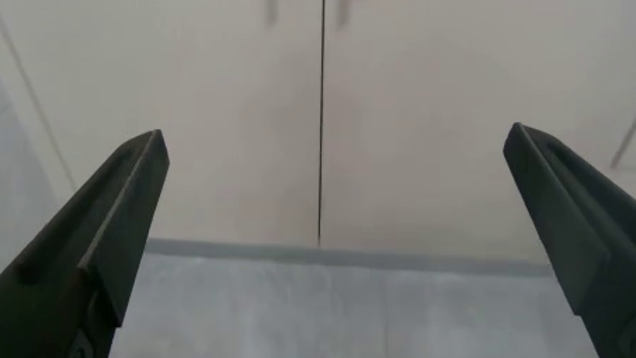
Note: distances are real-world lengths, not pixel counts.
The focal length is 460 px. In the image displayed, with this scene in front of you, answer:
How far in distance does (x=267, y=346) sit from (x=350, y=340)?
139mm

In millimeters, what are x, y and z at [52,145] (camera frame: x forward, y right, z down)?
(653, -390, -49)

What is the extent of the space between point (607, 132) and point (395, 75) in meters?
0.293

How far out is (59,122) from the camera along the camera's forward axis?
0.623 m

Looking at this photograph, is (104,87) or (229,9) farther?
(104,87)

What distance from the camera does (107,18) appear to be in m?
0.521

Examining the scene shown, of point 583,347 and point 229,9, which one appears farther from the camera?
point 583,347

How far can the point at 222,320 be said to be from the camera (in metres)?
0.798

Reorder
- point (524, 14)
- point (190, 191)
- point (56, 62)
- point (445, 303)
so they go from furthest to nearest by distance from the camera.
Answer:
point (445, 303)
point (190, 191)
point (56, 62)
point (524, 14)

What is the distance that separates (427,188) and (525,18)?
0.885ft

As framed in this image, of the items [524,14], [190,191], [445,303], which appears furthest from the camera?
[445,303]

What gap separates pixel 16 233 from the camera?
635 mm

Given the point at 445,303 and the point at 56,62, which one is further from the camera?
the point at 445,303

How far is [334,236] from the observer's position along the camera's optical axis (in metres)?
0.758

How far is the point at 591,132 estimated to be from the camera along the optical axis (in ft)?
1.947

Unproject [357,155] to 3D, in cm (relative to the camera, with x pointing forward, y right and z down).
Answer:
(64.0, 5.6, -3.3)

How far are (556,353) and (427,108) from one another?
1.593 ft

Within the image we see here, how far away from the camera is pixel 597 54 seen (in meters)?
0.520

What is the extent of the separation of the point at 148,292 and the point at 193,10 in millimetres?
543

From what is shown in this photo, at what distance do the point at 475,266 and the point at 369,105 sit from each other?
0.435 m

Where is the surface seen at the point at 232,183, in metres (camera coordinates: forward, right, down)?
(0.685, -0.128, 0.007)

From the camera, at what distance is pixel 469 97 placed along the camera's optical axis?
568 millimetres

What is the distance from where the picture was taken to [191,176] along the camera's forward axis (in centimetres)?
67.9
